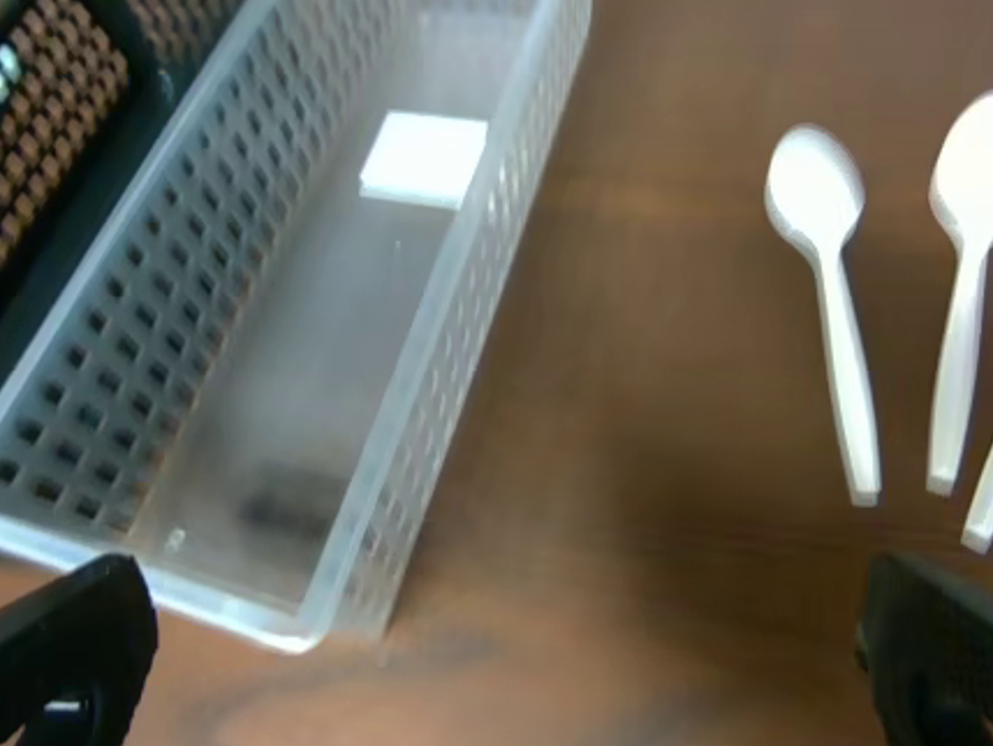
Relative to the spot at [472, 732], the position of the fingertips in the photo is higher.
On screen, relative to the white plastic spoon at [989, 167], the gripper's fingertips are lower.
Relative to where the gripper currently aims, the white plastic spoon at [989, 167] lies 20.6 centimetres to the right and 0.8 centimetres up.
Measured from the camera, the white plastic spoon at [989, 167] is 31.0 centimetres away.
